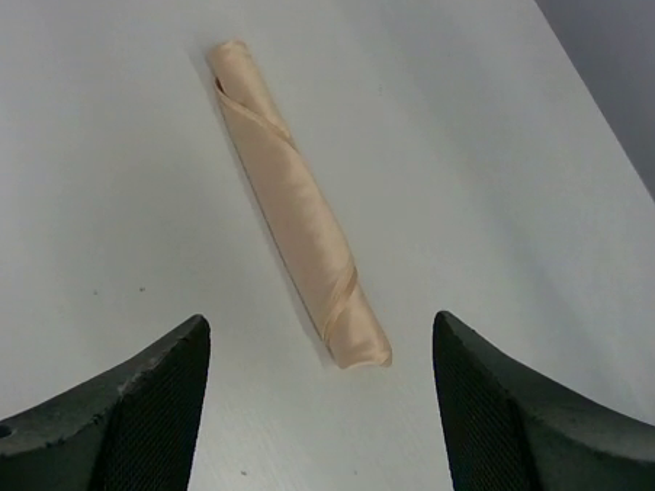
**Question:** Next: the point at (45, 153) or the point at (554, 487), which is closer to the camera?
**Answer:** point at (554, 487)

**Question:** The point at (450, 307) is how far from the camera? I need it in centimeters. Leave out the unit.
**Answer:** 48.4

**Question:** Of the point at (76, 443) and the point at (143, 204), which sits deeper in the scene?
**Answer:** point at (143, 204)

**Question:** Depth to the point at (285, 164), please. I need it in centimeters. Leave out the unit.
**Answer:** 42.1

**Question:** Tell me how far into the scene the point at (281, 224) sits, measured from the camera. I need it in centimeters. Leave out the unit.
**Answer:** 42.3

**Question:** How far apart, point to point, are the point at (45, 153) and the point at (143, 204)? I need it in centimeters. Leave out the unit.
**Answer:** 6.9

